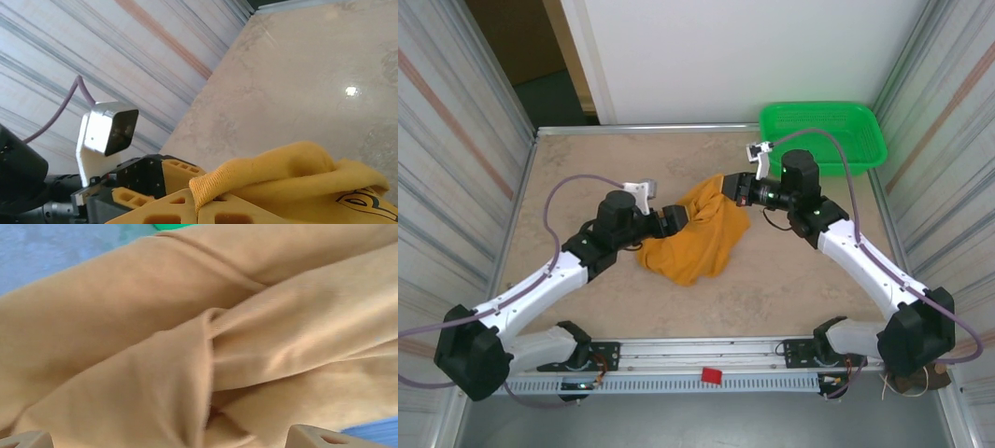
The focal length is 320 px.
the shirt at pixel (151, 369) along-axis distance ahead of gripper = 4.2 cm
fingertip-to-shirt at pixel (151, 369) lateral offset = Left: 0.6 cm
